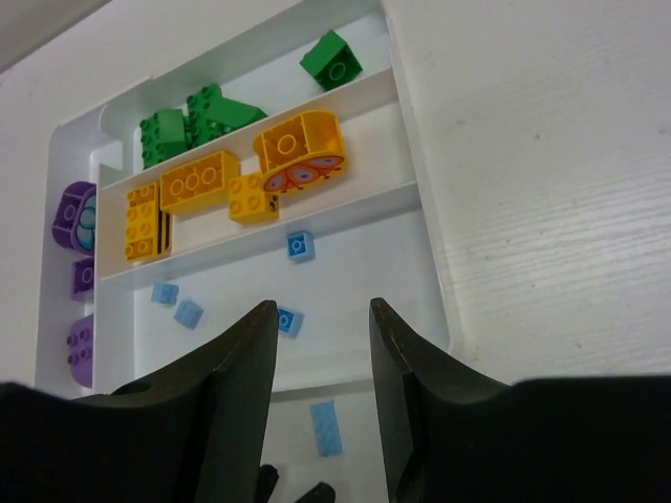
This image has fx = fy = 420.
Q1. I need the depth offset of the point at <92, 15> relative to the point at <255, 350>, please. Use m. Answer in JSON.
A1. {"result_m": 0.372}

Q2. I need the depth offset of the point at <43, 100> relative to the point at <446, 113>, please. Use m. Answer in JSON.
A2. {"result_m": 0.220}

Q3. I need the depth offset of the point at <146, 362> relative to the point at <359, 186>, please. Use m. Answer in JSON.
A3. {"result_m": 0.048}

